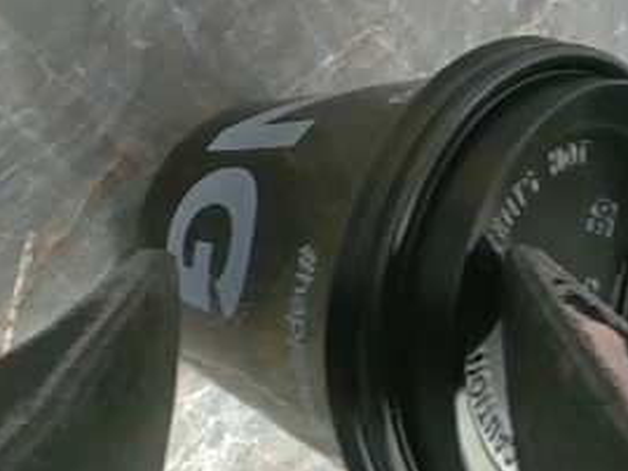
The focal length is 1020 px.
### Tell me how much more distant the point at (x=369, y=99) is than the point at (x=141, y=322).
64 millimeters

### the point at (x=610, y=453) further than 180 millimeters from cam
(Y/N)
N

### What's the range from the camera to the point at (x=146, y=64)?
226 millimeters

### camera distance: the point at (x=90, y=158) less than the point at (x=247, y=378)? (Y/N)
N

